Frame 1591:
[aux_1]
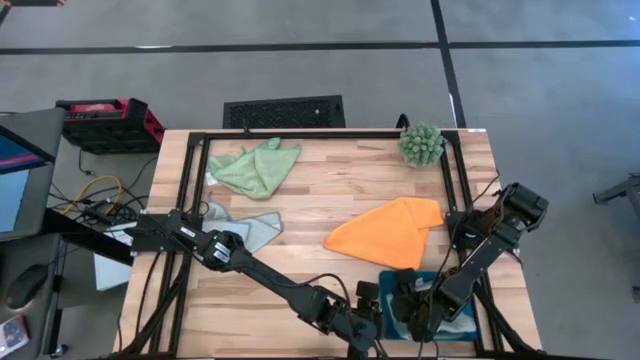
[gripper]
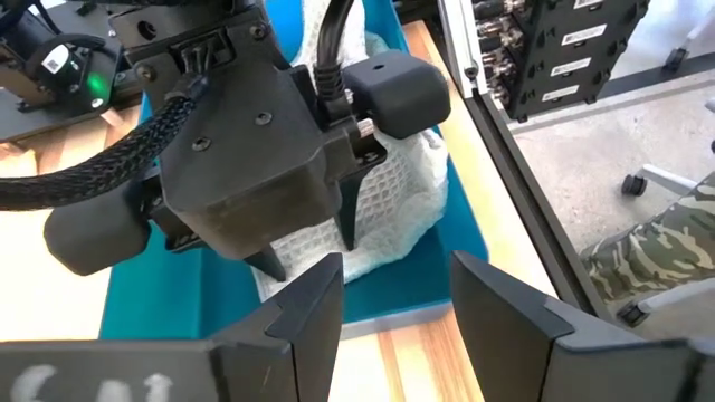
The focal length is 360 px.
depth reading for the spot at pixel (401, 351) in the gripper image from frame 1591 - 20 cm
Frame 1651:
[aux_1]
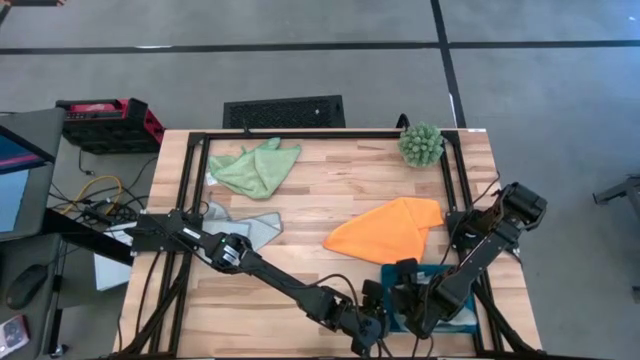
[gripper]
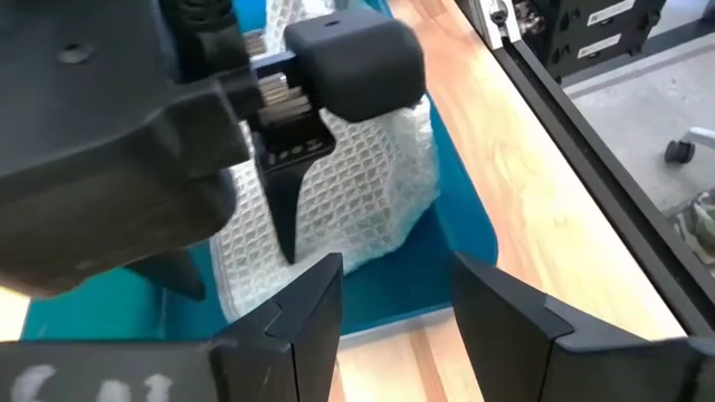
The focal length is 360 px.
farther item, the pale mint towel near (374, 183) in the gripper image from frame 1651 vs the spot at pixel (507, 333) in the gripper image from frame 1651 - the pale mint towel near (374, 183) in the gripper image from frame 1651
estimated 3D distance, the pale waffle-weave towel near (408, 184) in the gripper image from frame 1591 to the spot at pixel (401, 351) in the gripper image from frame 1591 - 10 cm
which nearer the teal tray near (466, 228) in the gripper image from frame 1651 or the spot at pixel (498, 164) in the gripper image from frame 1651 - the teal tray near (466, 228) in the gripper image from frame 1651
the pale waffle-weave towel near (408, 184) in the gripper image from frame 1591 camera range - 22 cm
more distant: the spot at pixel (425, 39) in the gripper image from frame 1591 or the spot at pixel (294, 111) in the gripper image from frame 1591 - the spot at pixel (425, 39) in the gripper image from frame 1591
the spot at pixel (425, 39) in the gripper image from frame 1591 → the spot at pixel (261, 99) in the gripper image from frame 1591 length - 26 cm
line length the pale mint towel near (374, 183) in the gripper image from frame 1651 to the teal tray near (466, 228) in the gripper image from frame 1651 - 5 cm
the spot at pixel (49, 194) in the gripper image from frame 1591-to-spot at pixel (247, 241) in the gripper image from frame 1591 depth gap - 3 cm
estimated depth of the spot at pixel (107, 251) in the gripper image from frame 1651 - 7 cm
